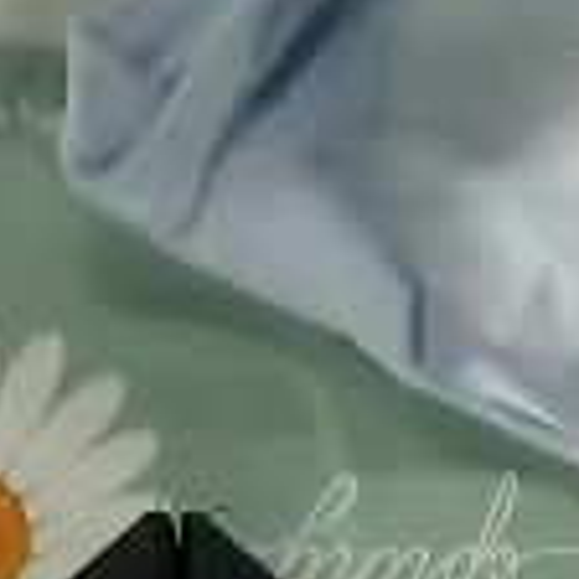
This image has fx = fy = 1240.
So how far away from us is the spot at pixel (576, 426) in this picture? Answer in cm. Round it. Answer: It's roughly 42 centimetres from the lens.
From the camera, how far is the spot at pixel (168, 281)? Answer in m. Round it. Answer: It's about 0.34 metres away.
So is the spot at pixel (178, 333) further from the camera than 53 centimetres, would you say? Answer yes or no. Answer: no
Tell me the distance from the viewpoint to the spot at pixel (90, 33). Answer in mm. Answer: The depth is 326 millimetres.
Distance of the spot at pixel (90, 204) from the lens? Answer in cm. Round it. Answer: Roughly 33 centimetres.
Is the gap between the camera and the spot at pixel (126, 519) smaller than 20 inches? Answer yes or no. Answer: yes
